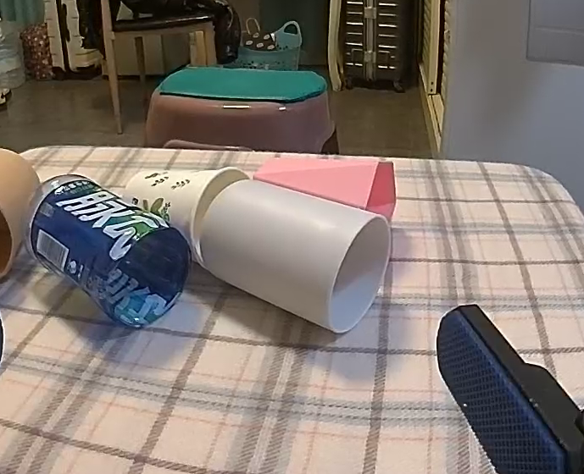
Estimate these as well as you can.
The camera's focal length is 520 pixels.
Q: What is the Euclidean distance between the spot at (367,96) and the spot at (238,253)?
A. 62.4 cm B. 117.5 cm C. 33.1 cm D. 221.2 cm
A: D.
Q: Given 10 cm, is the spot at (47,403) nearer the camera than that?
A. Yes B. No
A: B.
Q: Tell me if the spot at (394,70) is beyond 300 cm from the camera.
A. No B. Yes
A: A.
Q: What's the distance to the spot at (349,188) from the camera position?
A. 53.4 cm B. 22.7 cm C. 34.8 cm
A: C.
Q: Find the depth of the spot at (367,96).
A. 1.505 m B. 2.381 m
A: B.
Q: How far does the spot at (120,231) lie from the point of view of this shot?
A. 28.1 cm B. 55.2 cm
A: A.
